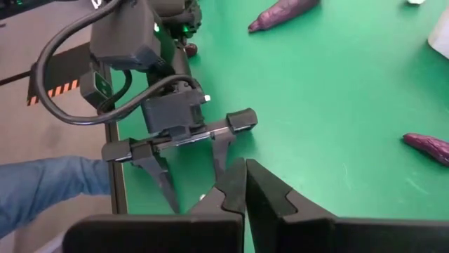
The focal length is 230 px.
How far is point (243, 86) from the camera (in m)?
0.357
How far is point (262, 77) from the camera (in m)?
0.361
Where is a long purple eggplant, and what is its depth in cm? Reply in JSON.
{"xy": [431, 145], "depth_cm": 25.3}
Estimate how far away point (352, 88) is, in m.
0.326
